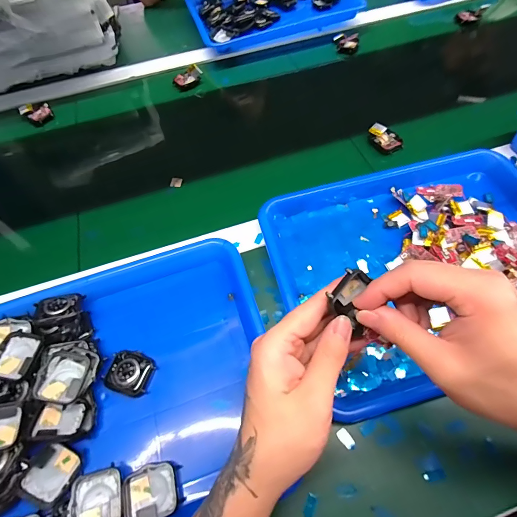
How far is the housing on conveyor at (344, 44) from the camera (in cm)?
65.2
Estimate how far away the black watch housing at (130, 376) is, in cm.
32.9
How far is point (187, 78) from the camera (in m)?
0.596
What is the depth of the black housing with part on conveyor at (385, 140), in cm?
49.9
